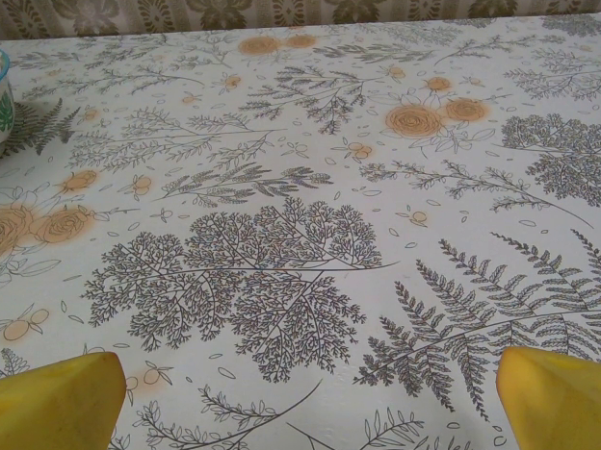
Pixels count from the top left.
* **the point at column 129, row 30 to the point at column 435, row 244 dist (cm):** 40
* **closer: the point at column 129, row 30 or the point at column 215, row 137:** point at column 215, row 137
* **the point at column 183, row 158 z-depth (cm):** 26
